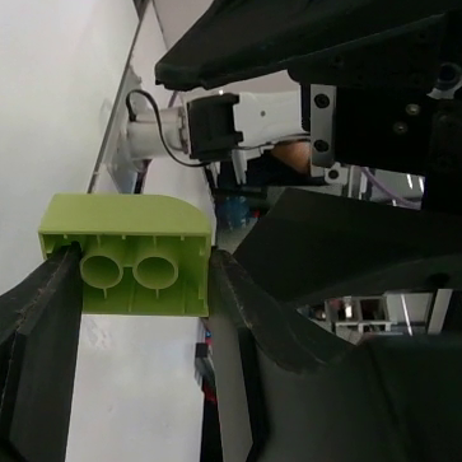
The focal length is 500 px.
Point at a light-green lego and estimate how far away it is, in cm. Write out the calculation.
Pixel: (144, 242)
Edges: (123, 313), (125, 194)
Span in pixels = sqrt((125 - 123)^2 + (313 - 194)^2) = 119 px
True span ≈ 3.5 cm
Depth = focal length * true span / span in pixels = 500 * 3.5 / 119 = 14.7 cm
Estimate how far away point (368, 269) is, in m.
0.163
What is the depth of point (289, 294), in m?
0.159
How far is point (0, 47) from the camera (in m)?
0.411
